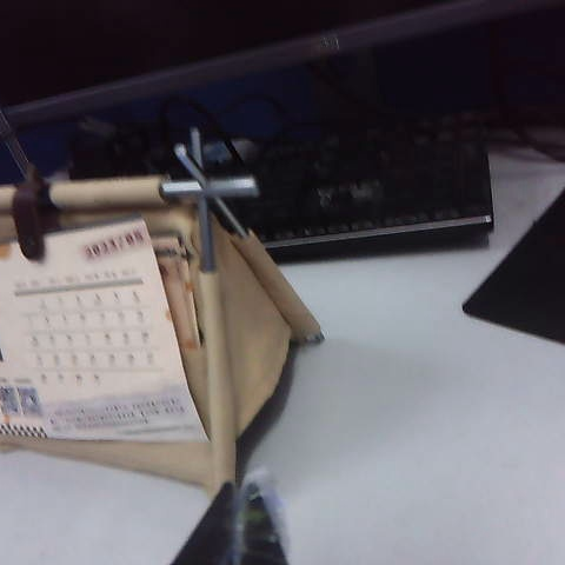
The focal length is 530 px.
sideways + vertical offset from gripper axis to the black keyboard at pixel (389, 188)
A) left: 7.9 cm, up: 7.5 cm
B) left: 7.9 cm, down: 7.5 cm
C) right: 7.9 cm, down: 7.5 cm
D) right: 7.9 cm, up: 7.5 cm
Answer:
C
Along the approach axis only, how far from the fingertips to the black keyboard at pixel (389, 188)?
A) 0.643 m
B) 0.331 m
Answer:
B
